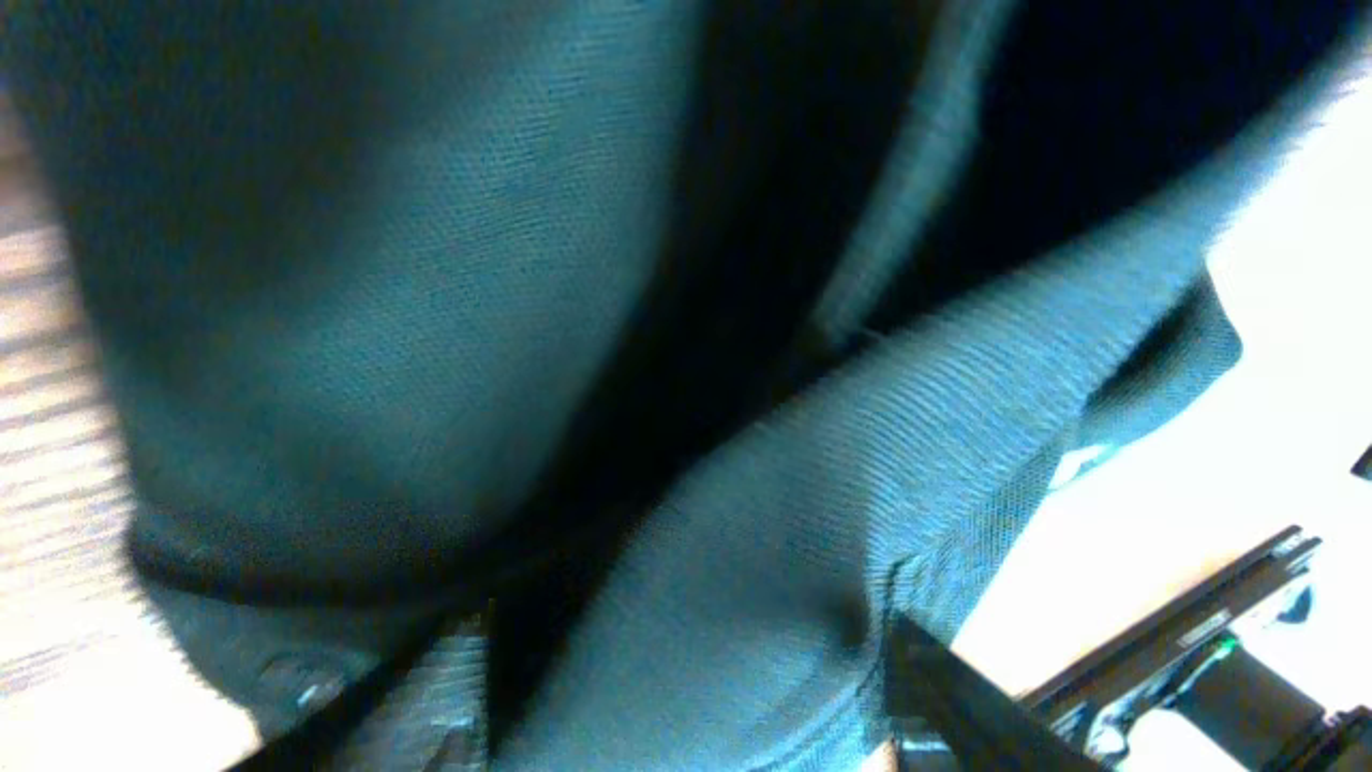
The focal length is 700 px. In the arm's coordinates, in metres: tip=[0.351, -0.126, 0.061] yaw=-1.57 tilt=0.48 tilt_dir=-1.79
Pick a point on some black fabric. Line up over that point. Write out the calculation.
Black fabric: pixel (631, 309)
Going straight down, the gripper lands at: (558, 428)
Gap right in the picture ~ 0.018 m
Gap up in the picture ~ 0.020 m
Picture right, in the arm's axes = (cos(yaw), sin(yaw)) = (cos(-1.57), sin(-1.57)) = (0.001, -1.000)
Picture up, in the arm's axes = (-sin(yaw), cos(yaw)) = (1.000, 0.001)
Move = gap right * picture right + gap up * picture up = 0.018 * (0.001, -1.000) + 0.020 * (1.000, 0.001) = (0.020, -0.018) m
Goal = tip + move = (0.351, -0.126) + (0.020, -0.018) = (0.371, -0.144) m
Length of the move = sqrt(0.020**2 + (-0.018)**2) = 0.027 m
Lined up to begin with (within 0.02 m)? 0.027 >= 0.02, so no
